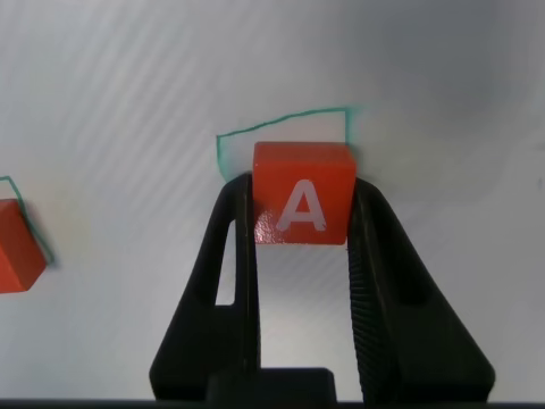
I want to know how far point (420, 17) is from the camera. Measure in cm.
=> The depth is 10.2 cm.
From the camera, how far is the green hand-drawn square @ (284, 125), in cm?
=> It's 11.5 cm away.
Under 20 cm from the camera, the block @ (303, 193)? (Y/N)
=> Y
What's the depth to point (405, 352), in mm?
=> I'd say 67 mm.
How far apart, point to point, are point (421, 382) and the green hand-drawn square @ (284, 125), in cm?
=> ~7.9 cm
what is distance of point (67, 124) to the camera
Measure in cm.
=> Roughly 11.1 cm from the viewpoint.
